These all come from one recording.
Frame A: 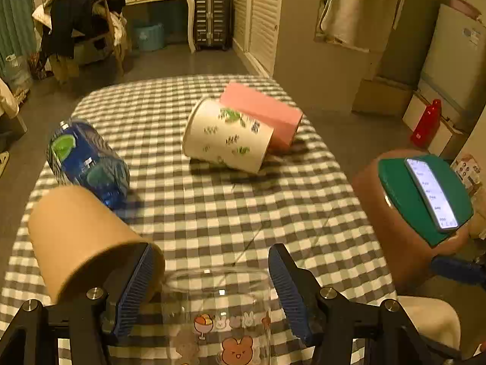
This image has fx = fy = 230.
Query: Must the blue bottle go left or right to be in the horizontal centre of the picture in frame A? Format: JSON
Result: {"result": "right"}
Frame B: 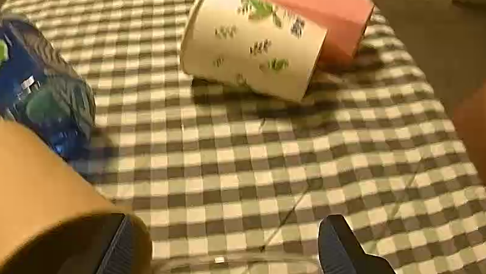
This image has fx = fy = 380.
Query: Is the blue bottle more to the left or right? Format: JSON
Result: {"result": "left"}
